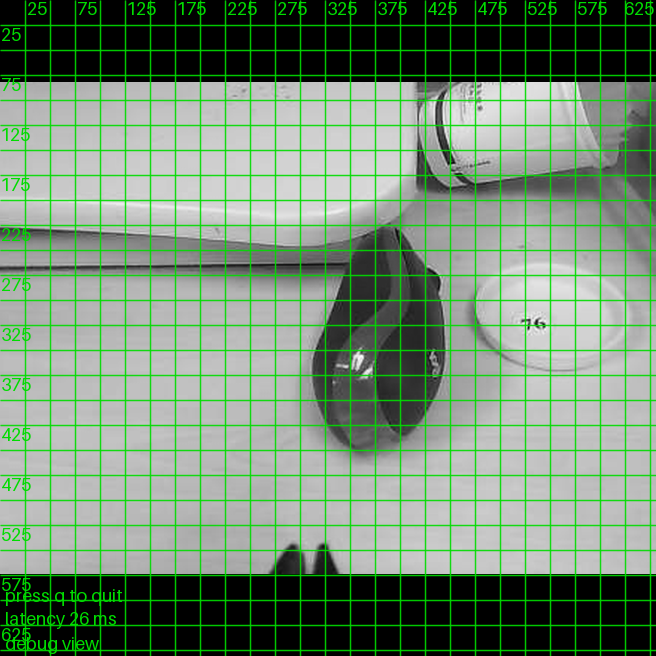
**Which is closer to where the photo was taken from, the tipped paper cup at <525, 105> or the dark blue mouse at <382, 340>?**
The dark blue mouse

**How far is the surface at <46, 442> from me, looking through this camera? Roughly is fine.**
29 cm

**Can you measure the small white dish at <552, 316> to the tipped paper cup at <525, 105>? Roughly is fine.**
11 cm

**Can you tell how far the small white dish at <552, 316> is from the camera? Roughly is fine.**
31 cm

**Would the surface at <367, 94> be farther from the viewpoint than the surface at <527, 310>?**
Yes

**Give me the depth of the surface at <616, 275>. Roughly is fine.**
33 cm

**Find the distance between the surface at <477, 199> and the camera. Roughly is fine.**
39 cm

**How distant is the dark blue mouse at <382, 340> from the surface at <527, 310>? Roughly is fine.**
10 cm

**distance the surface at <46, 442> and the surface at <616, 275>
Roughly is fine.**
27 cm

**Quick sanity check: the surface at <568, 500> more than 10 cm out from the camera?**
Yes

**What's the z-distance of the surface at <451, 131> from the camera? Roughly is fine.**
36 cm

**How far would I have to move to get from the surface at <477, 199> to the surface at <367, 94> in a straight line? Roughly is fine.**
9 cm

